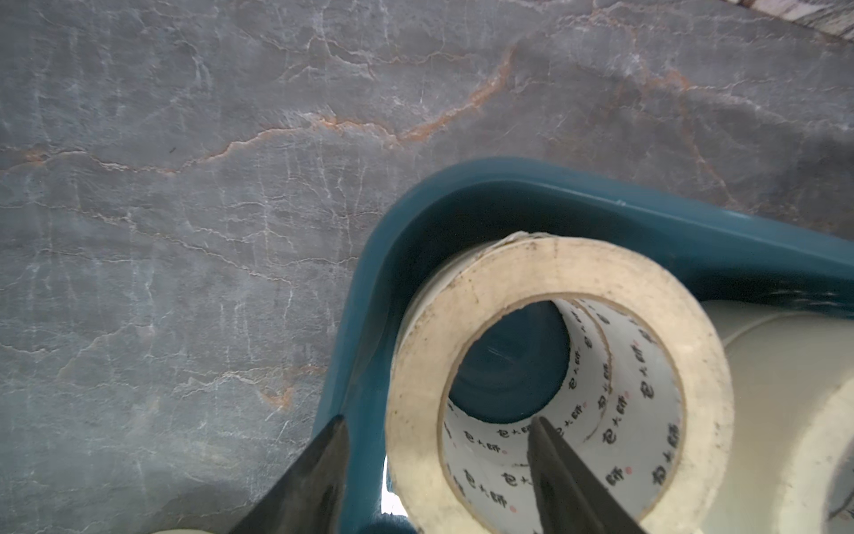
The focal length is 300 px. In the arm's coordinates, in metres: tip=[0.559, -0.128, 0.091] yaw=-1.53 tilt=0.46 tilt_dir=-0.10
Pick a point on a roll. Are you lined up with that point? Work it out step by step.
Roll: at (638, 408)
Spot straight below the gripper: (434, 432)
Error right in the picture ≈ 0.077 m
Error up in the picture ≈ -0.001 m
Picture right, in the arm's axes = (cos(yaw), sin(yaw)) = (cos(-1.53), sin(-1.53)) = (0.041, -0.999)
Picture up, in the arm's axes = (-sin(yaw), cos(yaw)) = (0.999, 0.041)
Move = error right × picture right + error up × picture up = 0.077 × (0.041, -0.999) + (-0.001) × (0.999, 0.041) = (0.002, -0.077) m
New position = tip + move = (0.559, -0.128) + (0.002, -0.077) = (0.561, -0.205) m
Distance to move = √(0.002² + (-0.077)²) = 0.077 m
Lined up (within 0.02 m)? 0.077 ≥ 0.02, so no
